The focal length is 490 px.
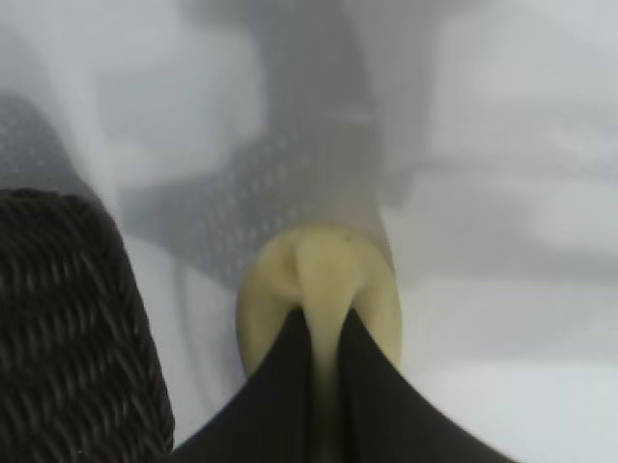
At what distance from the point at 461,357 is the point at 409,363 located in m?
0.017

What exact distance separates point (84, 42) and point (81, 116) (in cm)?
2.6

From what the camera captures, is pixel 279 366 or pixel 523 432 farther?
pixel 523 432

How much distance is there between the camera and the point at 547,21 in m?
0.118

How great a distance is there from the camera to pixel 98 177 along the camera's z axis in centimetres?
19.1

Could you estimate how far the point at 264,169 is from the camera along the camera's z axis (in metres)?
0.160

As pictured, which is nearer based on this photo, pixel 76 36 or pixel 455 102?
pixel 455 102

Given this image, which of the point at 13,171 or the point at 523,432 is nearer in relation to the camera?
the point at 523,432

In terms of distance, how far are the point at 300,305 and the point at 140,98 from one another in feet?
0.326

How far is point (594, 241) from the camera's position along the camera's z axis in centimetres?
13.4

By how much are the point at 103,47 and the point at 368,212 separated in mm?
108

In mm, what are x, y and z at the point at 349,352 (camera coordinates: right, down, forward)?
(7, 25, 95)

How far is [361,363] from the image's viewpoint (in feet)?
0.299

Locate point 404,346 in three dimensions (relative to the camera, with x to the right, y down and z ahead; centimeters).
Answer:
(3.0, 4.1, 16.4)

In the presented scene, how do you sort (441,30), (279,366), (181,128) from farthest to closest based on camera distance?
(181,128), (441,30), (279,366)

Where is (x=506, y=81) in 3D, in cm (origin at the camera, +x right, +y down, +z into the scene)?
(4.9, -3.6, 12.6)

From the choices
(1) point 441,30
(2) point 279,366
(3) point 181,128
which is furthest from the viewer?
(3) point 181,128

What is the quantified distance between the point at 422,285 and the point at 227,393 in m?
0.095

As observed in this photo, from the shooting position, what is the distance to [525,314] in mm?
149

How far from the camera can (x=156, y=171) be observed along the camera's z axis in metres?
0.179

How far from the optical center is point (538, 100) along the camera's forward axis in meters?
0.126

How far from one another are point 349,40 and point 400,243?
61 mm

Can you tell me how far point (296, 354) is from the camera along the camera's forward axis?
0.095 metres
